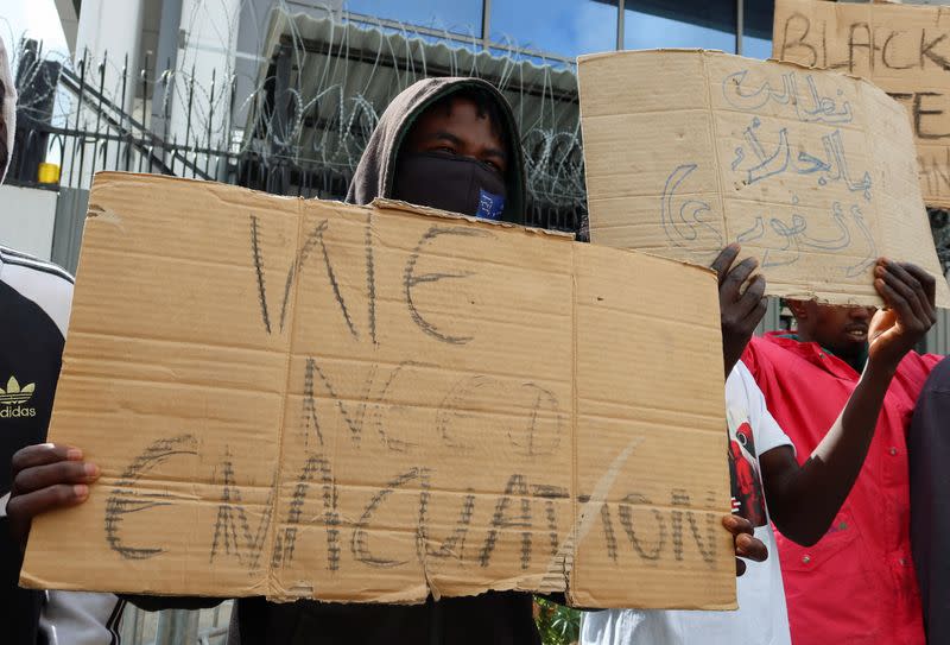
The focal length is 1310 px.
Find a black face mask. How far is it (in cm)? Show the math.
Pixel: (450, 184)
Edge pixels: (396, 171), (504, 197)
Span in pixels = sqrt((504 - 396)**2 + (197 - 171)**2) = 111 px
True span ~ 16.0 cm
Distance from the camera = focal length * true span / span in pixels = 1310 * 16.0 / 111 = 188.8 cm
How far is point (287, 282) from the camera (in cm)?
154.7
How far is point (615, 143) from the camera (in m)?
1.93
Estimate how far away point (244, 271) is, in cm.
153.6
